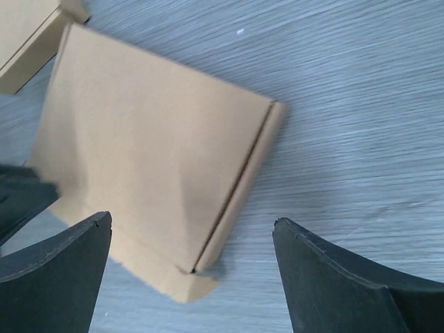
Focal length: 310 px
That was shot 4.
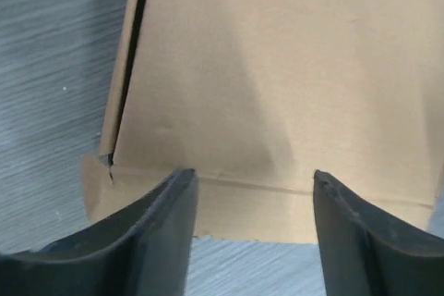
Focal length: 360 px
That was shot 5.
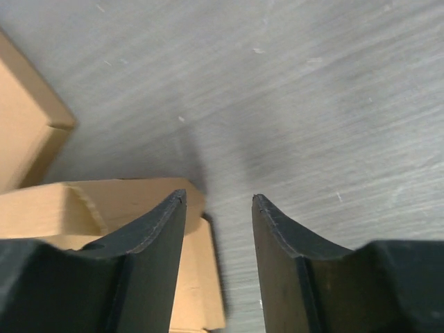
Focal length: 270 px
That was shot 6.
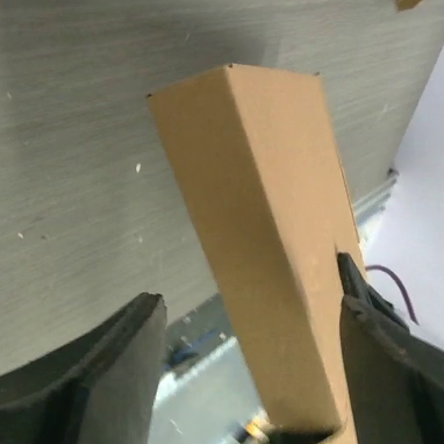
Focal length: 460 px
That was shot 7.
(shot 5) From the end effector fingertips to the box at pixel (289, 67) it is 2 inches.
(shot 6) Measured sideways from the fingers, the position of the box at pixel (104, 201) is 3 inches left.
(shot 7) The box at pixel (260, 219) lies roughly 1 inch from the fingertips.
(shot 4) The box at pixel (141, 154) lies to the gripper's left.
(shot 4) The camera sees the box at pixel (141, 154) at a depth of 9 inches.
